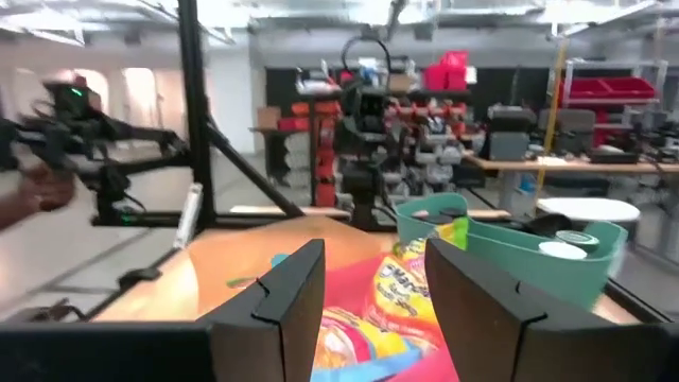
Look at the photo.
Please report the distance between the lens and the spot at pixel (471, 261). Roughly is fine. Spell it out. nine centimetres
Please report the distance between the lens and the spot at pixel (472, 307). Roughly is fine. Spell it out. seven centimetres
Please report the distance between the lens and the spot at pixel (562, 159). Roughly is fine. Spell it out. two hundred thirty-six centimetres
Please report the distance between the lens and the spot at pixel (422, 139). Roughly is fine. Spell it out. two hundred twenty-three centimetres
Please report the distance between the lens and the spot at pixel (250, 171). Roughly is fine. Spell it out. seventy-five centimetres
